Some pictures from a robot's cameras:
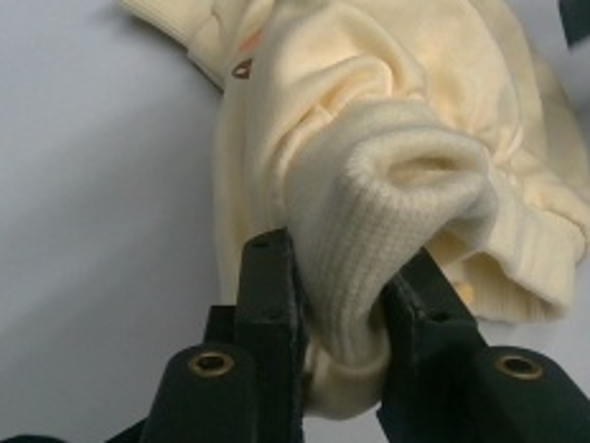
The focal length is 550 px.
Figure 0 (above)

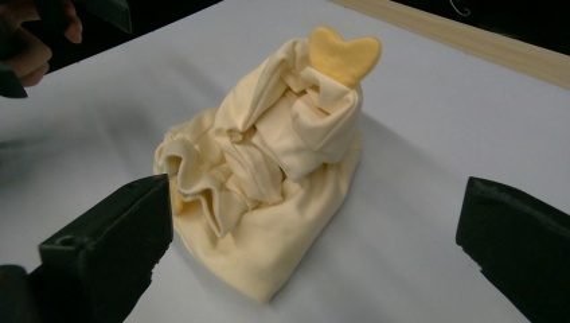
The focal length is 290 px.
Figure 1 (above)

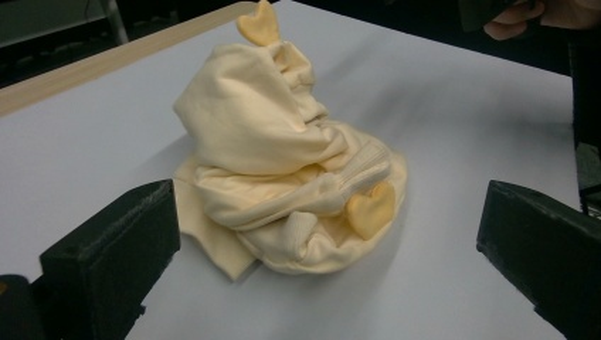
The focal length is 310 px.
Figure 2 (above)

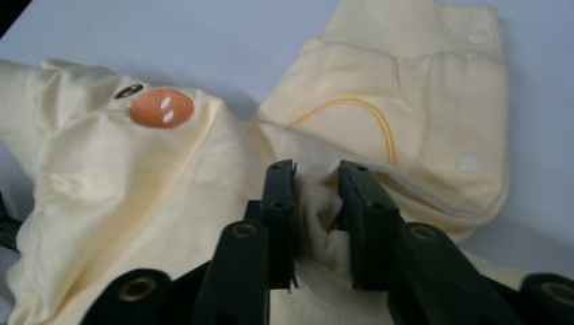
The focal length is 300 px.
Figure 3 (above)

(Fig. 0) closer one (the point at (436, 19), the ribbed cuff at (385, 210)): ribbed cuff at (385, 210)
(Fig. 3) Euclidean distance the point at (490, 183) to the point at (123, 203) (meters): 0.151
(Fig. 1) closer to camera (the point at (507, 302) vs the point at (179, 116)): point at (507, 302)
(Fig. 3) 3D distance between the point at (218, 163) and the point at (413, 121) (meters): 0.089
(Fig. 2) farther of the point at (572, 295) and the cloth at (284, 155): cloth at (284, 155)
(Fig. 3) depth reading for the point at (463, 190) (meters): 0.103
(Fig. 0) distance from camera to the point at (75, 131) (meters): 0.191
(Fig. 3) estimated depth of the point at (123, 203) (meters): 0.137
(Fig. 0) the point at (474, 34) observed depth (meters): 0.164
